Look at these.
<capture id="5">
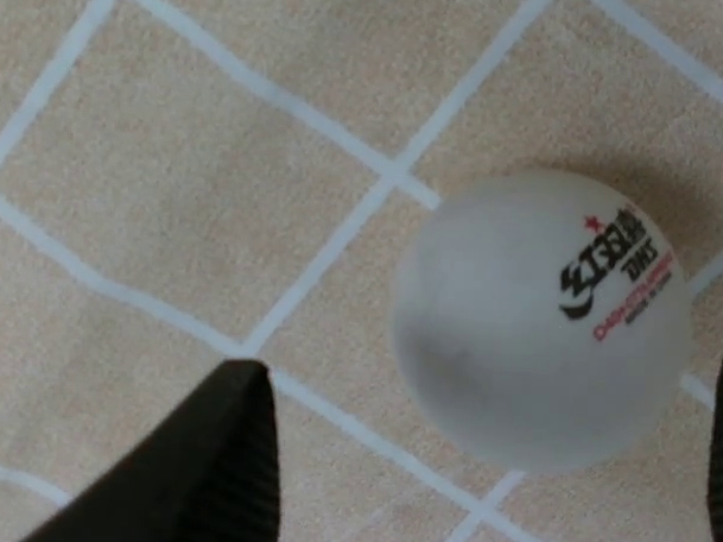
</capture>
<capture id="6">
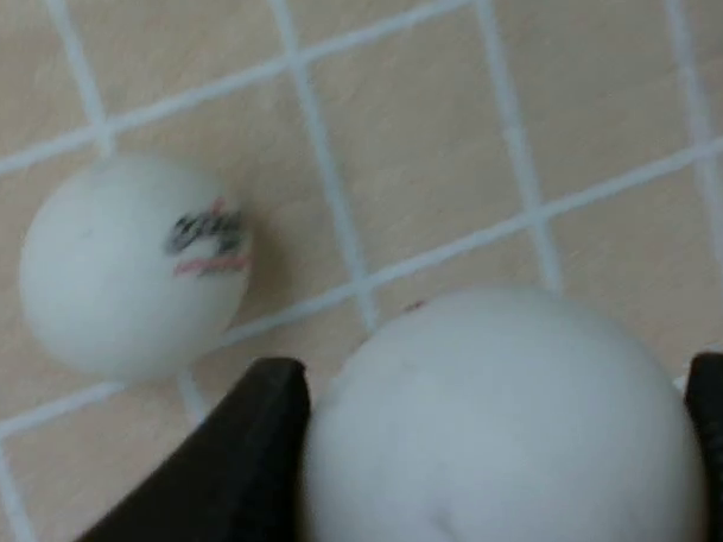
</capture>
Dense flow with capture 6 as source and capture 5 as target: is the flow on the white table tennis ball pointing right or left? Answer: right
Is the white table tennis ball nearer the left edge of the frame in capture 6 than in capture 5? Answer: yes
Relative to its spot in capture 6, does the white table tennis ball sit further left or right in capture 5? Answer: right
